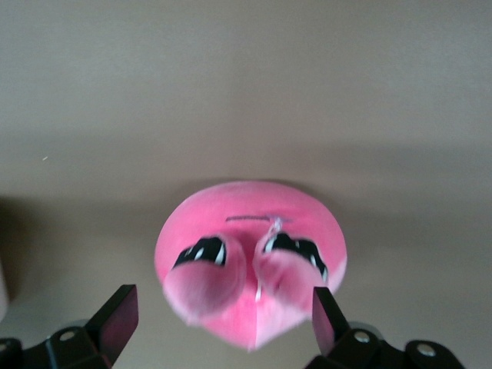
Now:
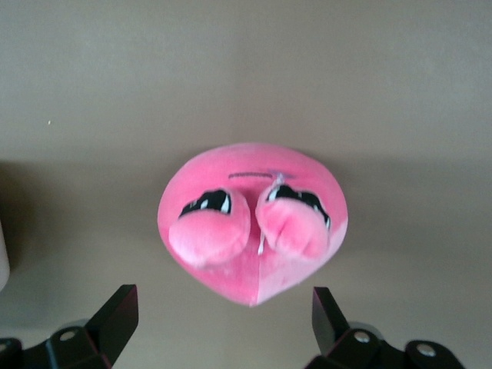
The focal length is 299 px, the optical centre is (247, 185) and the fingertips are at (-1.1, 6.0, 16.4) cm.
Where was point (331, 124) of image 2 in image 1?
[330, 158]
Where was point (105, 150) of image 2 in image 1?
[103, 183]
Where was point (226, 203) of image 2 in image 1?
[221, 253]
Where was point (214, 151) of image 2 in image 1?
[211, 191]
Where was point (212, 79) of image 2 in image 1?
[209, 117]
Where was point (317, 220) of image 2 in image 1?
[314, 273]
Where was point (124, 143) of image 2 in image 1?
[122, 177]
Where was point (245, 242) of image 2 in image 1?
[241, 293]
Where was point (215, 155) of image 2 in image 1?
[213, 196]
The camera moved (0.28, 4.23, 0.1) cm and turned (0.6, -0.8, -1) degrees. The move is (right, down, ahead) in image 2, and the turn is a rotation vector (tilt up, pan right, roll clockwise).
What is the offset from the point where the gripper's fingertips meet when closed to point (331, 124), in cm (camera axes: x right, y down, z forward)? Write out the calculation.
In image 1: (330, 158)
Lens distortion: small
With the camera's turn undone = (330, 158) rotated by (-0.6, 0.8, 1) degrees = (335, 163)
Parallax in y = 163 − 124 = 39 px
Pixels from centre = 163 − 185 = -22 px
Depth = (focal length × move down − pixels from centre × move ahead) / parallax = (299 × 4.23 − (-22) × 0.1) / 39 = (1264.77 − (-2.2)) / 39 = 1266.97 / 39 = 32.5 cm
Right of the camera = (x − centre x) × depth / focal length = (331 − 247) × 32.5 / 299 = 9.1 cm
Down from the camera = (y − centre y) × depth / focal length = (124 − 185) × 32.5 / 299 = -6.6 cm
From the fingertips = (right, down, depth) − fingertips = (9.1, -6.6, 32.5) − (-1.1, 6.0, 16.4) = (10.2, -12.6, 16.1) cm
Between the fingers? no
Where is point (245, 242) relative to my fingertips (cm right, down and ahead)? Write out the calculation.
In image 1: (241, 293)
Lens distortion: small
With the camera's turn undone = (241, 293) rotated by (-0.6, 0.8, 1) degrees = (243, 296)
Parallax in y = 296 − 242 = 54 px
Pixels from centre = 296 − 185 = 111 px
Depth = (focal length × move down − pixels from centre × move ahead) / parallax = (299 × 4.23 − 111 × 0.1) / 54 = (1264.77 − 11.1) / 54 = 1253.67 / 54 = 23.2 cm
Right of the camera = (x − centre x) × depth / focal length = (245 − 247) × 23.2 / 299 = -0.2 cm
Down from the camera = (y − centre y) × depth / focal length = (242 − 185) × 23.2 / 299 = 4.4 cm
From the fingertips = (right, down, depth) − fingertips = (-0.2, 4.4, 23.2) − (-1.1, 6.0, 16.4) = (0.9, -1.6, 6.8) cm
Between the fingers? no
